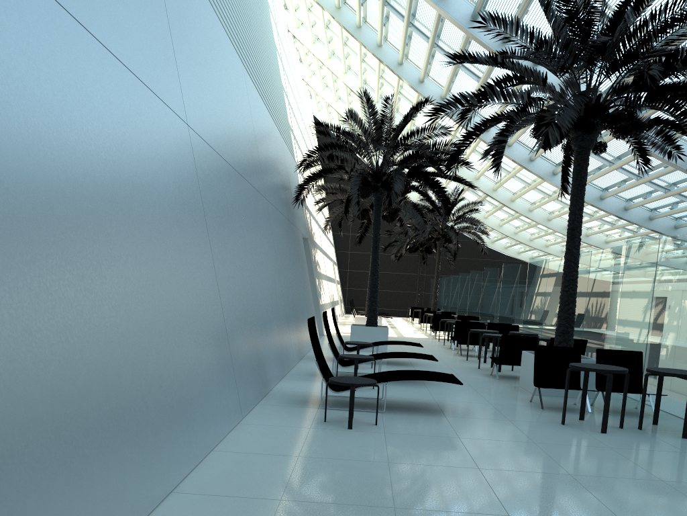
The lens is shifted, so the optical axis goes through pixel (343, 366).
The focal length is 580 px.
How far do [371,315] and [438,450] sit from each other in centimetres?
1020

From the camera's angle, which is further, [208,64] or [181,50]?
[208,64]

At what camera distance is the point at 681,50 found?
8.90m

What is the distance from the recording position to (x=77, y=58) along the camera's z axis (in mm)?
3824

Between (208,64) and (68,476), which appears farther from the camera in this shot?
(208,64)

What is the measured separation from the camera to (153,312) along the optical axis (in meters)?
4.46

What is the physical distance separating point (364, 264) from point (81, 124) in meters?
36.8

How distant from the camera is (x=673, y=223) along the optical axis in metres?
20.9

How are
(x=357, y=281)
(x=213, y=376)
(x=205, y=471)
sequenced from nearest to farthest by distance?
(x=205, y=471)
(x=213, y=376)
(x=357, y=281)

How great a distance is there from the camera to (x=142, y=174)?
4699 mm

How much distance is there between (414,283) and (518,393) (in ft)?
101

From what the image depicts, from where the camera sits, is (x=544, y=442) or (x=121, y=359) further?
(x=544, y=442)

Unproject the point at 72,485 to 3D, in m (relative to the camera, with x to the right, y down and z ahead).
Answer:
(-1.38, 0.60, 2.97)

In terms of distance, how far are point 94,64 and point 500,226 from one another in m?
31.3

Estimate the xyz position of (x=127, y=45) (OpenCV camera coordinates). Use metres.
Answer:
(-1.78, -2.65, 4.83)

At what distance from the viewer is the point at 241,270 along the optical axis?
793 cm

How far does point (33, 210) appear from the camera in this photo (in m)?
3.01

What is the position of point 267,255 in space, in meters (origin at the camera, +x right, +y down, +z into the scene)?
(-1.35, -1.97, 10.37)

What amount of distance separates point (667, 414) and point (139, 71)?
815 centimetres

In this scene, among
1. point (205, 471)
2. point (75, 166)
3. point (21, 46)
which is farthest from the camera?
point (205, 471)

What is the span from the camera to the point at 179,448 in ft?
14.9

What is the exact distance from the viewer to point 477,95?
31.6ft

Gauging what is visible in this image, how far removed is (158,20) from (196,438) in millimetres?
4201
